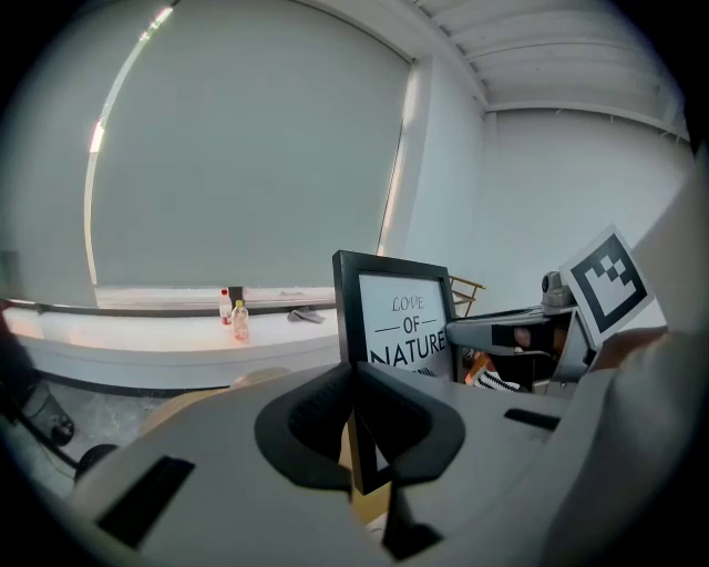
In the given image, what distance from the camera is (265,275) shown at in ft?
3.113

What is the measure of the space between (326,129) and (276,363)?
147.7 centimetres

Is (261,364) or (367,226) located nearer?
(261,364)

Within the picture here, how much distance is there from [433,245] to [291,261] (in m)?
1.191

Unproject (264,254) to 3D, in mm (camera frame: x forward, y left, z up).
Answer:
(910, 535, 162)

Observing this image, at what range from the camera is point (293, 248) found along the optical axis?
39.21 inches

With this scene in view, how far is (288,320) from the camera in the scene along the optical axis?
110.3 cm

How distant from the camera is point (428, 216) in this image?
1.247 meters

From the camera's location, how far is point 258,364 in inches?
32.56

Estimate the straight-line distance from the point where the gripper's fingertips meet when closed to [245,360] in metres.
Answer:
0.987

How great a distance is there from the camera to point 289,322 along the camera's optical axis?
42.75 inches

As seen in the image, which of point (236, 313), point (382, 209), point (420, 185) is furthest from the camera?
point (382, 209)

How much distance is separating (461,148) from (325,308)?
2020mm

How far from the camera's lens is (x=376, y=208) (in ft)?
4.046

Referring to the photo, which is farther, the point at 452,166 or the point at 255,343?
the point at 452,166

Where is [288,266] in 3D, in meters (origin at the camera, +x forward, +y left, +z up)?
(1.017, 0.422, 0.097)

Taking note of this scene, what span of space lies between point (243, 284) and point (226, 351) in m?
0.392

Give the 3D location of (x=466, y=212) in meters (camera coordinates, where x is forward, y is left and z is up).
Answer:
(1.596, -1.253, 0.781)

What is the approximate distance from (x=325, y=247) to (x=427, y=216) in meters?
0.845

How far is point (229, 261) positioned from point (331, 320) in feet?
2.598

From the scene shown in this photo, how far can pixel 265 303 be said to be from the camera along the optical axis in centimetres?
112.1

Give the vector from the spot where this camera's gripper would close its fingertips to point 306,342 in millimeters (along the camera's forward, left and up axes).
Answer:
(865, 308, -324)

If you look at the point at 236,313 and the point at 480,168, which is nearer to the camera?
the point at 236,313

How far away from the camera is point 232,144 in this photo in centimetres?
60.1

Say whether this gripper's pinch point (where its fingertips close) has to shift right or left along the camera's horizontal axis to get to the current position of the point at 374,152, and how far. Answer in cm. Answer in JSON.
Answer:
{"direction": "right", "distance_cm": 13.8}

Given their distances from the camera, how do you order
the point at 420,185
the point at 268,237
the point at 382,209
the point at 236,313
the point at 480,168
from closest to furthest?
the point at 236,313 < the point at 268,237 < the point at 420,185 < the point at 382,209 < the point at 480,168

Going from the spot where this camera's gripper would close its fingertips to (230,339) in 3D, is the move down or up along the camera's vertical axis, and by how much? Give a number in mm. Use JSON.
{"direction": "down", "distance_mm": 271}
